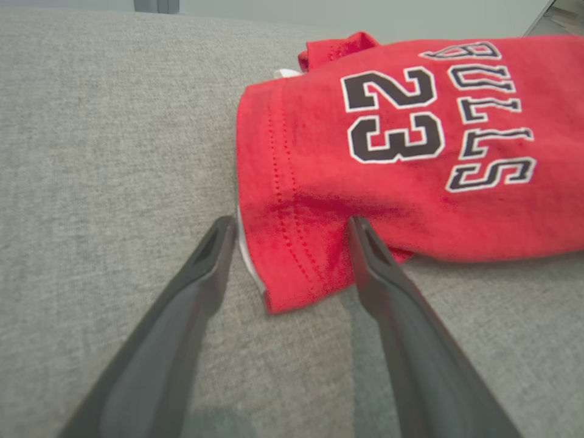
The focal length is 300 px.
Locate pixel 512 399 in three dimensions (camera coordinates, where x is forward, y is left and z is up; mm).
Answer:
(96, -71, -58)

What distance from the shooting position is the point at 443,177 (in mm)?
100

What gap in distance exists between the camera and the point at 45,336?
70 millimetres

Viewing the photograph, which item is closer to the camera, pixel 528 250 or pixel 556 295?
pixel 528 250

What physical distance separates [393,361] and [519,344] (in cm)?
7.2

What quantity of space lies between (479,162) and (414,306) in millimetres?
58

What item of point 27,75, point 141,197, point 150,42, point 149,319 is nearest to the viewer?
point 149,319

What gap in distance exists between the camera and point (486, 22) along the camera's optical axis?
0.760 m

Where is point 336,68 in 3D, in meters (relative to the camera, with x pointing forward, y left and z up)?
(0.112, -0.017, 0.059)

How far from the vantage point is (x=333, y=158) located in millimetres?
100

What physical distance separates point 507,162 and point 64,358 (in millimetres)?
140

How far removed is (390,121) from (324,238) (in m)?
0.046

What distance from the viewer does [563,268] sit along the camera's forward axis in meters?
0.139

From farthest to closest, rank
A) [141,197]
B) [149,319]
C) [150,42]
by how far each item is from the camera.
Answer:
1. [150,42]
2. [141,197]
3. [149,319]

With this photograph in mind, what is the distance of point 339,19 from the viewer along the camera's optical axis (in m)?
0.600

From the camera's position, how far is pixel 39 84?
0.389ft

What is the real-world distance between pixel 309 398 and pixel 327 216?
5.3 centimetres

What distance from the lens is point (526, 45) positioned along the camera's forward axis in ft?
0.363

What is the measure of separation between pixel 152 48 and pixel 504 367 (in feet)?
0.719

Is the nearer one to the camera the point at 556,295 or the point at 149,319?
the point at 149,319

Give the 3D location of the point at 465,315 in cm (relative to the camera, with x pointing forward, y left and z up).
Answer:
(10.8, -6.2, -3.5)

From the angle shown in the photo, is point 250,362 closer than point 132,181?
Yes

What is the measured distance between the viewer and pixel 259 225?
0.317 feet
